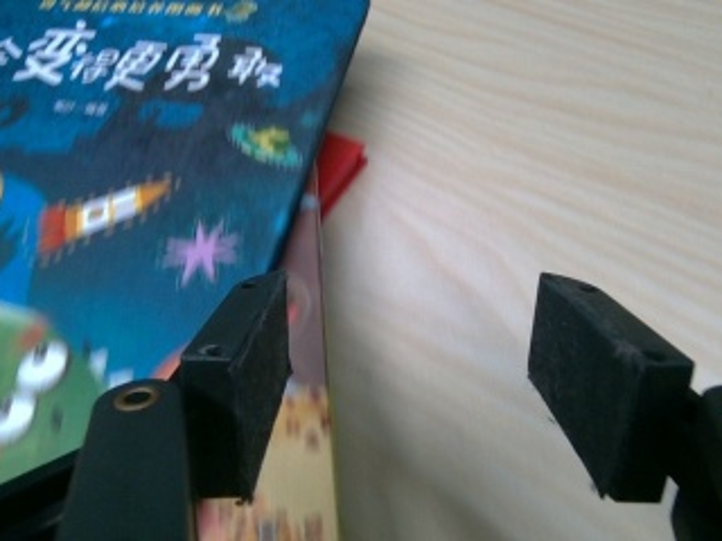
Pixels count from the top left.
The spot at pixel (x=653, y=57) lies at roughly 8.6 in from the camera.
The distance between the lens and the spot at pixel (x=384, y=107) is 8.6 in.
The estimated depth of the spot at pixel (x=258, y=422) from the camera is 3.0 in.
From where the picture was taken, the spot at pixel (x=700, y=55) is about 8.4 in away.
